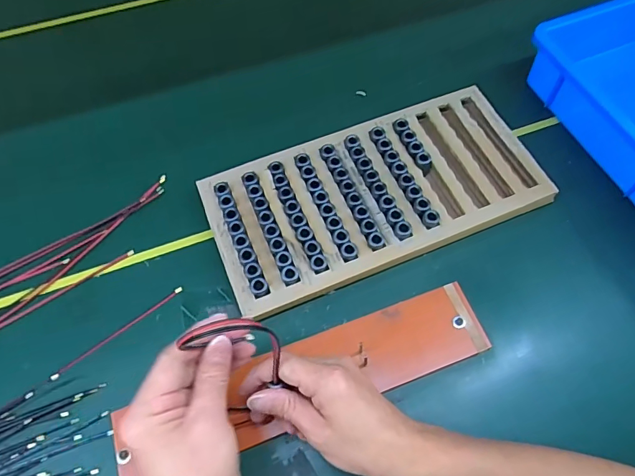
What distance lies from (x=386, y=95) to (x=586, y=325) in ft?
1.140

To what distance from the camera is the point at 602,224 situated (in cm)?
45.6

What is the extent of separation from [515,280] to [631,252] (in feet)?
0.414

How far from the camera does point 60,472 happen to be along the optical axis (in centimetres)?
39.1

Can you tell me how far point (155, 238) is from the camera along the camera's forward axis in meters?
0.490

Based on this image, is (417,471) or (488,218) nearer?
(417,471)

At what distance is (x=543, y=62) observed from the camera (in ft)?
1.632

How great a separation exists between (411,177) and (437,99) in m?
0.118

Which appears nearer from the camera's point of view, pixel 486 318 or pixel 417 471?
pixel 417 471

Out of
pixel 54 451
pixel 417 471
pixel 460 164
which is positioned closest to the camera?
pixel 417 471

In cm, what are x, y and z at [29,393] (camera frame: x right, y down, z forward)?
(-26.5, 14.3, 42.2)

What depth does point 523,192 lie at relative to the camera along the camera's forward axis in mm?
454

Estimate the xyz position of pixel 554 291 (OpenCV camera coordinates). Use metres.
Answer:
(0.244, 0.055, 0.440)

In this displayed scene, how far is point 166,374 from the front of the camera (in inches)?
12.25

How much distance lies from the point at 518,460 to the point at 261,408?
196 millimetres

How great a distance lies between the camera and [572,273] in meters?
0.442

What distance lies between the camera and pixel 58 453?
399mm

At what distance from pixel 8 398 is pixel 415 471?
0.370 m

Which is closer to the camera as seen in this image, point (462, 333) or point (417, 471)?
point (417, 471)

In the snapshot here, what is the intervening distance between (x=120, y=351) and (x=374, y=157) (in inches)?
12.84

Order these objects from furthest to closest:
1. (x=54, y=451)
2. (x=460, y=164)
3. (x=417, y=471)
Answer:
(x=460, y=164) > (x=54, y=451) > (x=417, y=471)

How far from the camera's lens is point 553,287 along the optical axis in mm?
442

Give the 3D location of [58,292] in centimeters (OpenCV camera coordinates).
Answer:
(-26.6, 5.6, 46.9)
